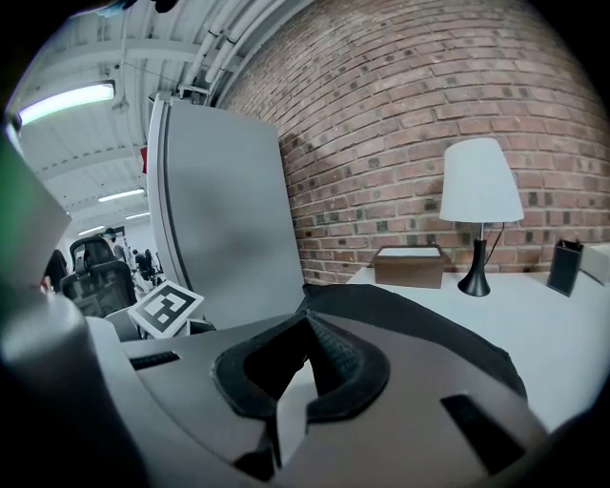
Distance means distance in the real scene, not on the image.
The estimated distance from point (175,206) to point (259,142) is 44.8 centimeters.
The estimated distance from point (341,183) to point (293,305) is 62.8 centimeters.
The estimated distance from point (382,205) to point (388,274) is 25.3 centimeters.
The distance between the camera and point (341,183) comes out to 57.0 centimeters.
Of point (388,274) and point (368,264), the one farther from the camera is point (368,264).
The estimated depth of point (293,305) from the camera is 70.5 centimeters.
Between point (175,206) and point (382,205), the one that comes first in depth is point (175,206).
